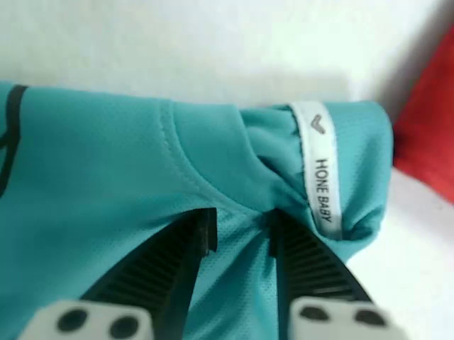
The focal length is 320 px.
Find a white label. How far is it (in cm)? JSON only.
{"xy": [317, 130], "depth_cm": 9.8}
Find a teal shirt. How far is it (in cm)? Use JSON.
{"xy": [109, 166], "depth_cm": 10.6}
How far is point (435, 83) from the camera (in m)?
0.094
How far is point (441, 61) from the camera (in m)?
0.093
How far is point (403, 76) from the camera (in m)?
0.099
